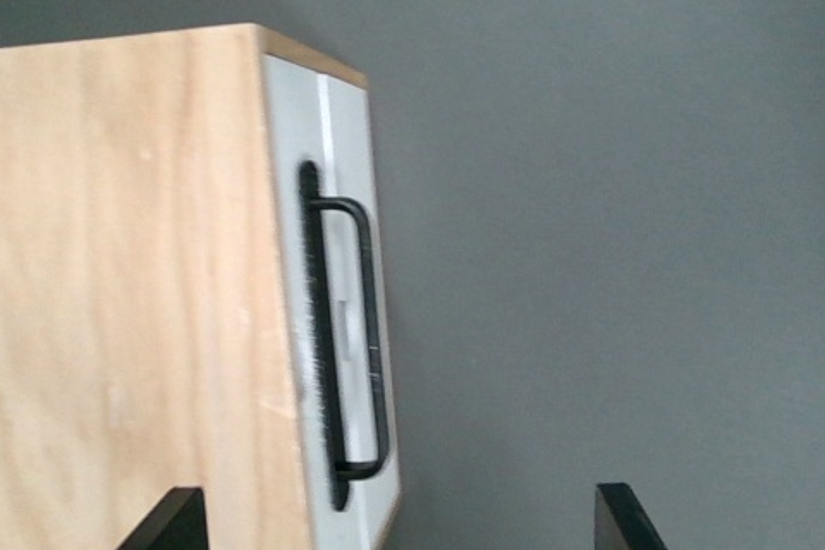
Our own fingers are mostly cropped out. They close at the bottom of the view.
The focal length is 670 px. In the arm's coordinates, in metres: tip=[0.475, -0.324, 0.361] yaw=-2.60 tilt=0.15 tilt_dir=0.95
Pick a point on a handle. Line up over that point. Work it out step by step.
Handle: pixel (375, 344)
Where the gripper would land: (495, 287)
Gap right in the picture ≈ -0.059 m
Gap up in the picture ≈ -0.007 m
Picture right, in the arm's axes = (cos(yaw), sin(yaw)) = (cos(-2.60), sin(-2.60)) = (-0.857, -0.516)
Picture up, in the arm's axes = (-sin(yaw), cos(yaw)) = (0.516, -0.857)
Move = gap right · picture right + gap up · picture up = -0.059 · (-0.857, -0.516) + (-0.007) · (0.516, -0.857) = (0.047, 0.036) m
Target = tip + move = (0.475, -0.324) + (0.047, 0.036) = (0.522, -0.288) m
Distance to move = √(0.047² + 0.036²) = 0.059 m
Lined up already (within 0.02 m)? 0.059 ≥ 0.02, so no
